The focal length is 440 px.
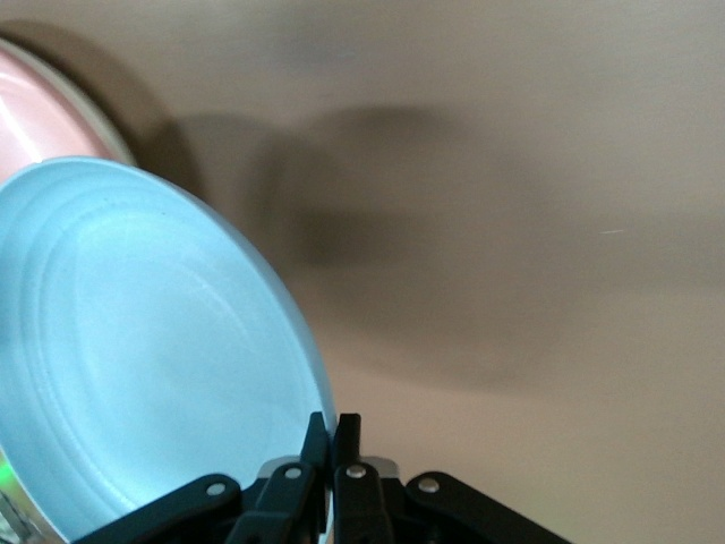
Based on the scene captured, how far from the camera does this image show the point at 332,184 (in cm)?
26.6

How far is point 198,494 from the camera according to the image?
105mm

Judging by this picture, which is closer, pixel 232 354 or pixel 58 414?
pixel 232 354

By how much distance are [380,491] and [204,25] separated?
0.802 feet

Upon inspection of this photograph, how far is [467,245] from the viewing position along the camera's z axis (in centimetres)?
26.5

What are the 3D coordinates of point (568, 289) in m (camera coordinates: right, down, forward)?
(0.122, 0.009, 0.263)

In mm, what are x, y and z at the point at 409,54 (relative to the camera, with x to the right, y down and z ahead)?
(22, -109, 217)

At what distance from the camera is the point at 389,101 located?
0.231 m

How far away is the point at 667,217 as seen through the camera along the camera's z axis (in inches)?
8.87

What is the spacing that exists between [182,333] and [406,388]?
197 millimetres

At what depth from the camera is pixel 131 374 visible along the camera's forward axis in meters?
0.215

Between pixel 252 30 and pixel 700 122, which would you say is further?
pixel 252 30

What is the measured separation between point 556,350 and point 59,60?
0.365 meters

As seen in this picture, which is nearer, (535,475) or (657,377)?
(657,377)

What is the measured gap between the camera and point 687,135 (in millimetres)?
204

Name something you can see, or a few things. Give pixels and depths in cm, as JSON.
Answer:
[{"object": "pink plate", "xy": [47, 113], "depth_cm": 26.8}, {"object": "bench", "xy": [510, 226], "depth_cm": 25.1}, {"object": "blue plate", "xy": [137, 350], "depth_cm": 20.9}]

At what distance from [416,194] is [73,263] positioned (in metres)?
0.179

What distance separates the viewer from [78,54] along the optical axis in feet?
0.865
